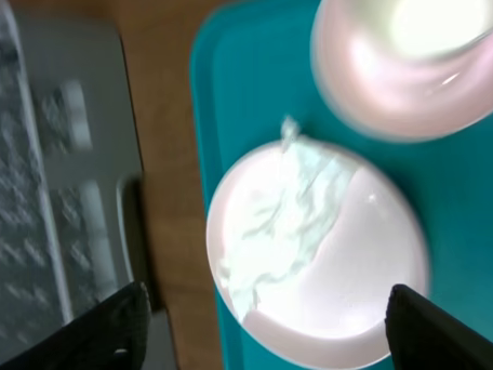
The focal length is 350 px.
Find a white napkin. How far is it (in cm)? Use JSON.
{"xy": [287, 220], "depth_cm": 30.8}
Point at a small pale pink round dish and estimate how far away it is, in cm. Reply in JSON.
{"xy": [316, 321], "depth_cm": 30.7}
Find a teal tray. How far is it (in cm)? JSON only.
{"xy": [471, 176], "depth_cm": 23.6}
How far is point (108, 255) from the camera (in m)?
0.352
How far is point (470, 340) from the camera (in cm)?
6.3
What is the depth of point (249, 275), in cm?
33.5
